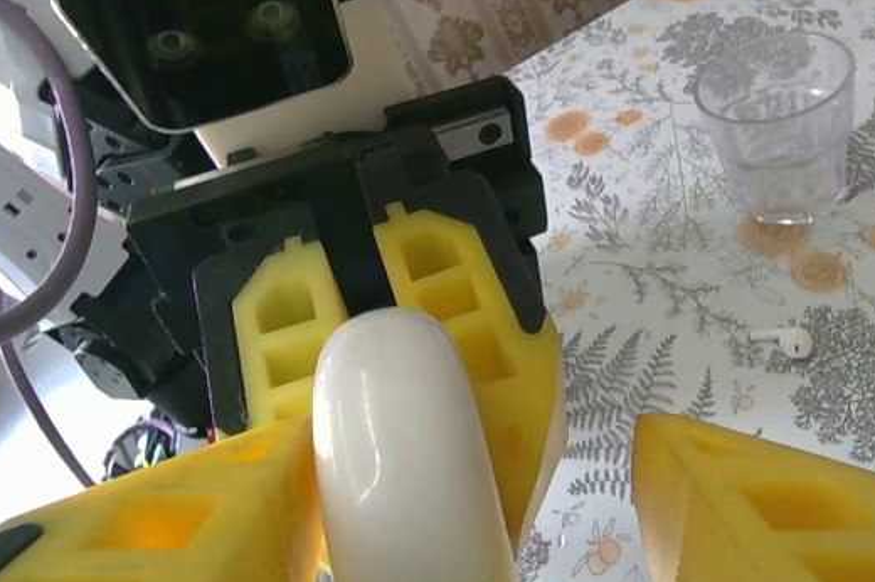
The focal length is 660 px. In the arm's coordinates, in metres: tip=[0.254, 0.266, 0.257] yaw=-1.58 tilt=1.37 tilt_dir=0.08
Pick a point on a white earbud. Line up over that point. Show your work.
White earbud: at (795, 340)
Going straight down, the gripper lands at: (481, 448)
Error right in the picture ≈ 0.080 m
Error up in the picture ≈ 0.168 m
Picture right, in the arm's axes = (cos(yaw), sin(yaw)) = (cos(-1.58), sin(-1.58)) = (-0.009, -1.000)
Picture up, in the arm's axes = (-sin(yaw), cos(yaw)) = (1.000, -0.009)
Move = error right * picture right + error up * picture up = 0.080 * (-0.009, -1.000) + 0.168 * (1.000, -0.009) = (0.167, -0.082) m
Target = tip + move = (0.254, 0.266) + (0.167, -0.082) = (0.421, 0.184) m
Distance to move = sqrt(0.167^2 + (-0.082)^2) = 0.186 m
Lined up before the move (within 0.02 m)? 0.186 >= 0.02, so no
